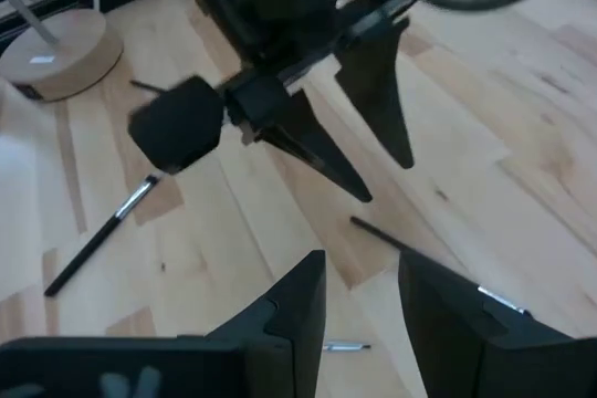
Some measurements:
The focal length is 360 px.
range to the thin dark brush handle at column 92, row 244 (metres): 0.312
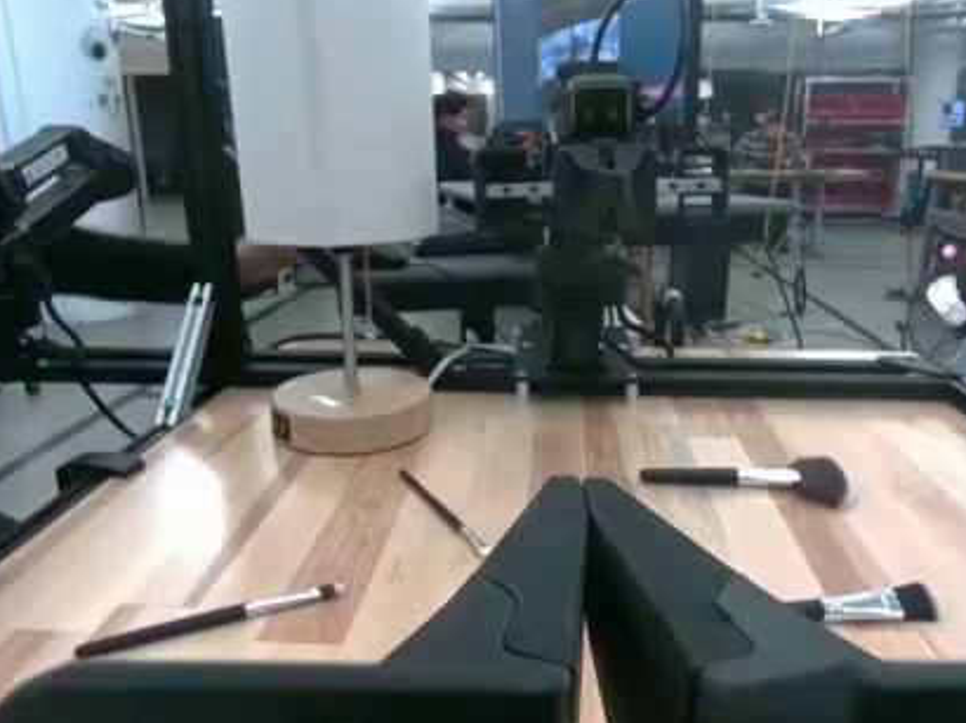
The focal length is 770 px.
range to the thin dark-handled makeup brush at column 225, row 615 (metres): 0.410
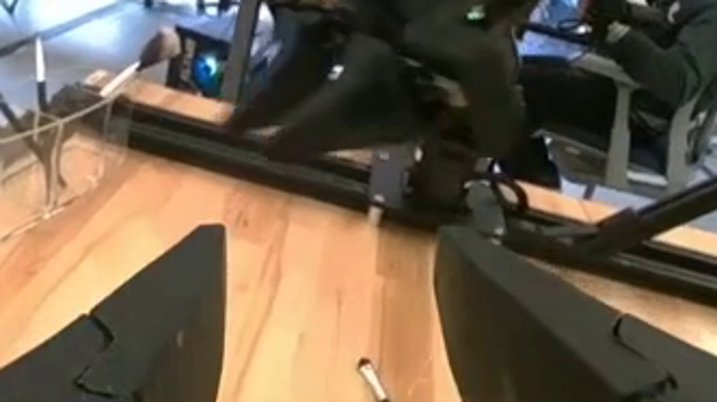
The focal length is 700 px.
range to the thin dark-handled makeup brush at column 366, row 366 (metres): 0.436
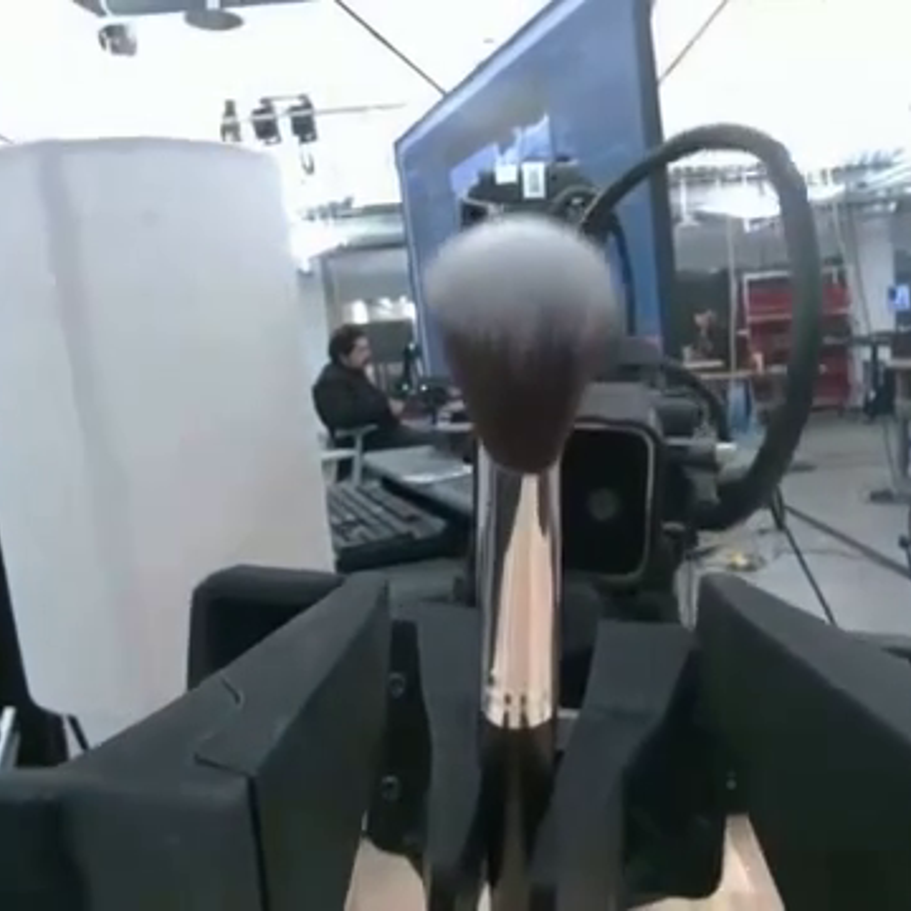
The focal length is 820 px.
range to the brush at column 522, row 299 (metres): 0.094
